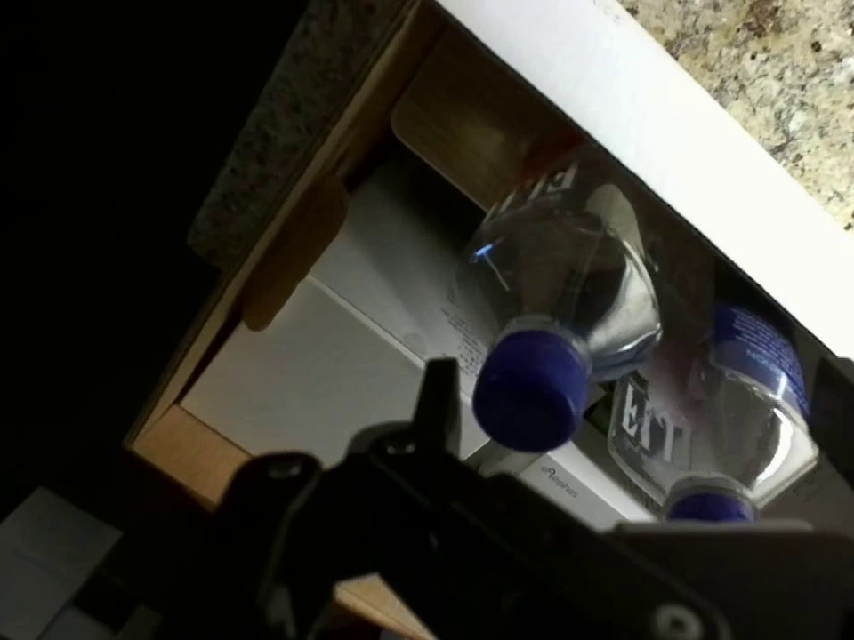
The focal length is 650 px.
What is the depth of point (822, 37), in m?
0.419
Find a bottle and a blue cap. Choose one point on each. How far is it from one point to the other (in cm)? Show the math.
Bottle: at (710, 441), depth: about 22.3 cm
Blue cap: at (710, 508), depth: about 20.5 cm
Difference in the image plane: about 1.8 cm
Depth difference = 22.3 - 20.5 = 1.8 cm
Distance = sqrt(difference in the image plane^2 + depth difference^2) = sqrt(1.8^2 + 1.8^2) = 2.5 cm
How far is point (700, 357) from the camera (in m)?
0.238
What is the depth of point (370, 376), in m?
0.350
